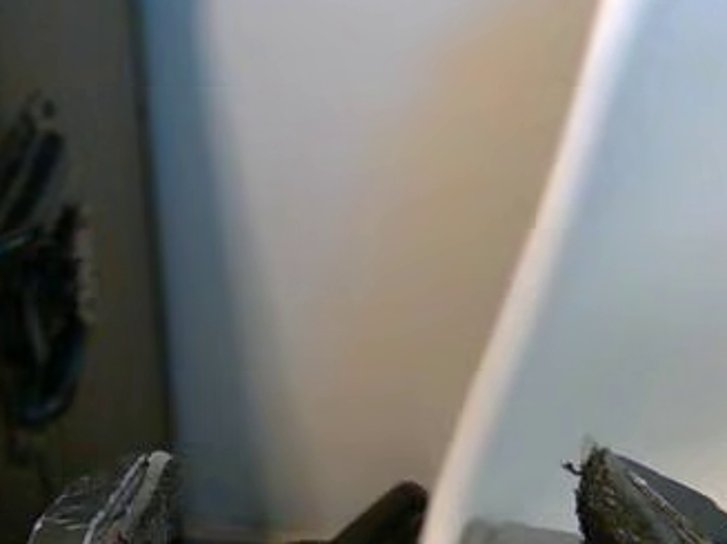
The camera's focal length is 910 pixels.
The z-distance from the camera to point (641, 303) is 459 mm.
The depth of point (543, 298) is 414 mm.
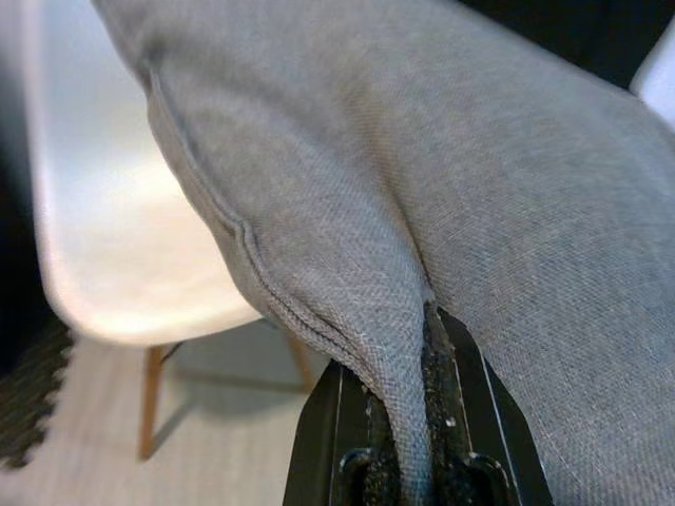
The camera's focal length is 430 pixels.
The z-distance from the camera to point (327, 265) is 89 mm.
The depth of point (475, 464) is 63 mm.
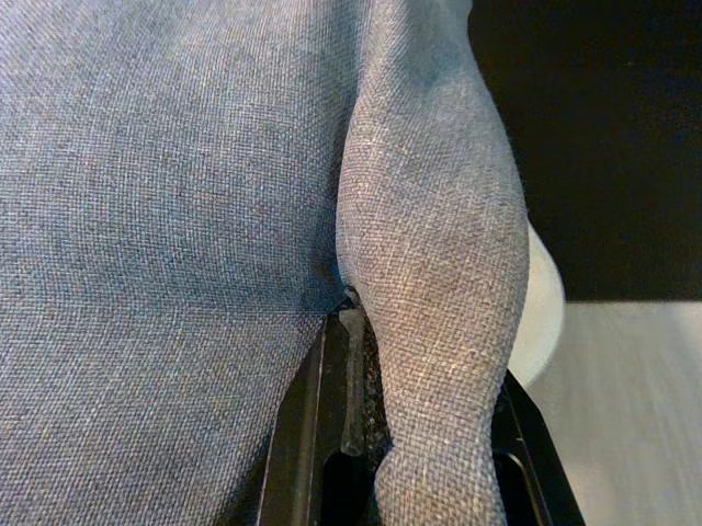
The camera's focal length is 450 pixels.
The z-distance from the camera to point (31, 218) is 88 mm.
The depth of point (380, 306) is 79 mm.
